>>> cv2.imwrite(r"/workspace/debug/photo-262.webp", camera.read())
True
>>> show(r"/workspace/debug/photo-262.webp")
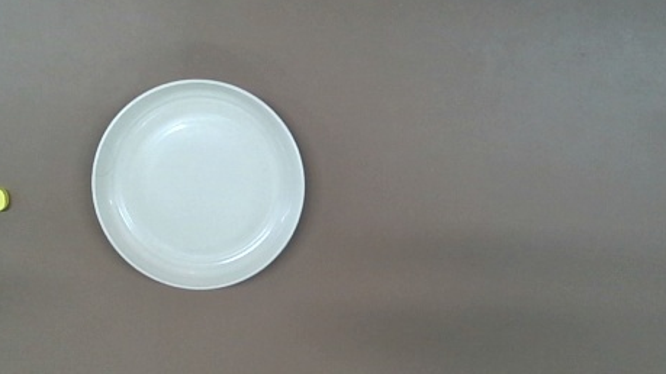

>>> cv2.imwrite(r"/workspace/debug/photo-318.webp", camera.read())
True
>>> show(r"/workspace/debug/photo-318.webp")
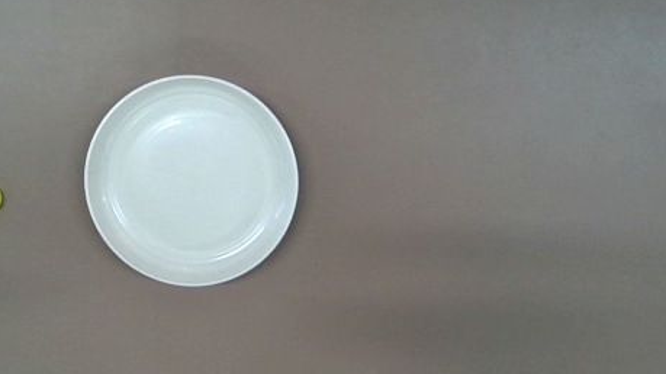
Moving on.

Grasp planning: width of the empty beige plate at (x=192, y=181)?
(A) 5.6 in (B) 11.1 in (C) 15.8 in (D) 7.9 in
(D) 7.9 in
